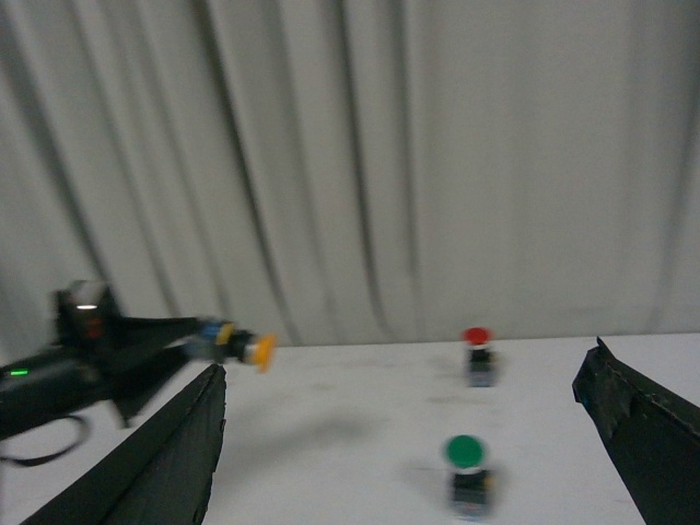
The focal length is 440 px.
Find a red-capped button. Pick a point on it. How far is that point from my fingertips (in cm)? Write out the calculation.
Where the fingertips would meet: at (384, 365), depth ≈ 10.0 cm
Red-capped button: at (477, 336), depth ≈ 57.5 cm
Forward = object depth − fingertip depth = 57.5 − 10.0 = 47.5 cm
Right of the fingertips ≈ 15.9 cm
Down from the fingertips ≈ 6.8 cm
Straight-line distance = √(forward² + right² + down²) = √(47.5² + 15.9² + 6.8²) = 50.5 cm
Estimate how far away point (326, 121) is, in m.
0.582
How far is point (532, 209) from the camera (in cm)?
57.9
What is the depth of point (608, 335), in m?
0.646
